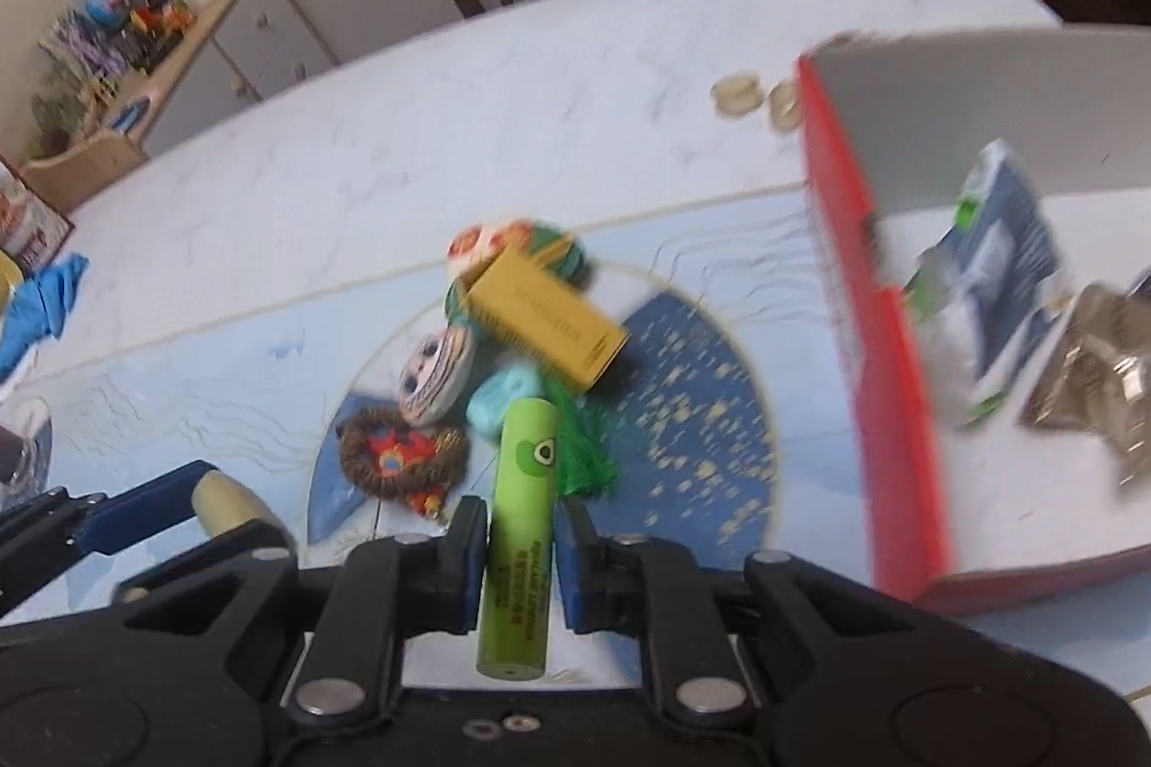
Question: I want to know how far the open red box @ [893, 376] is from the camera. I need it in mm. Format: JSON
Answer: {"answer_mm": 168}

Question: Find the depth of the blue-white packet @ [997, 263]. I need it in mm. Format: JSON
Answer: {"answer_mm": 201}

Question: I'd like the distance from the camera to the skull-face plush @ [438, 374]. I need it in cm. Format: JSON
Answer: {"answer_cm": 30.5}

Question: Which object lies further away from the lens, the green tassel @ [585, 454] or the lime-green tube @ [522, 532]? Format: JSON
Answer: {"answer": "green tassel"}

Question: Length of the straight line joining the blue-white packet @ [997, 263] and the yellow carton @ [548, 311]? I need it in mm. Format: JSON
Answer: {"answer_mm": 198}

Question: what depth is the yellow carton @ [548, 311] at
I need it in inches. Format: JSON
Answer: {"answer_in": 11.6}

